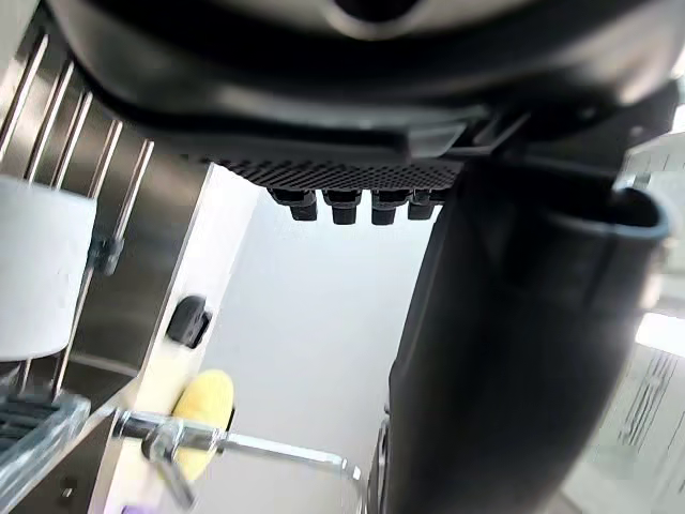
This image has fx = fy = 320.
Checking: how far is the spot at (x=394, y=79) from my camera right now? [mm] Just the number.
42

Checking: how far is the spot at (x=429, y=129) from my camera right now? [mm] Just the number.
49

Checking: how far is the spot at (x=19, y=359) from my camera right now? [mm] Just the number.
202

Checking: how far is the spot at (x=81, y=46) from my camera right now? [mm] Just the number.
40

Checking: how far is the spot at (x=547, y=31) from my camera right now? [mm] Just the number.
37

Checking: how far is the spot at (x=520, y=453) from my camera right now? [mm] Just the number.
53

